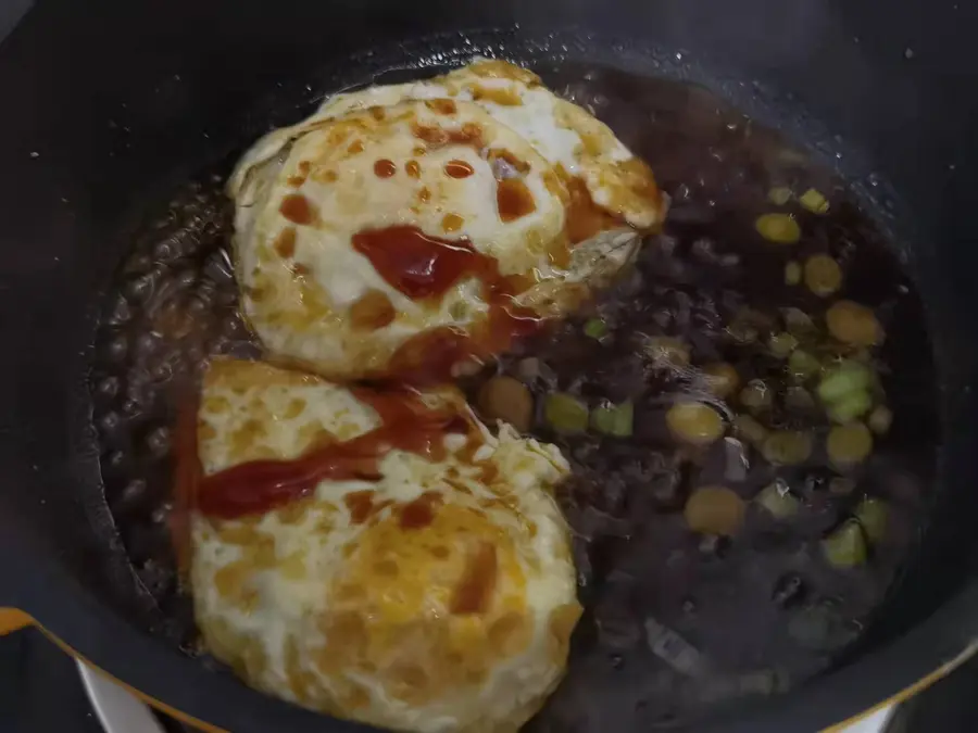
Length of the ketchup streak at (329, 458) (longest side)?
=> Around 6.1 cm
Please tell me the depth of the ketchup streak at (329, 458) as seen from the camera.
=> Around 32.9 cm
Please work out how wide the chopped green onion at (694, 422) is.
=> Around 1.0 cm
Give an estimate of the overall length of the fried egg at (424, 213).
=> Around 10.1 cm
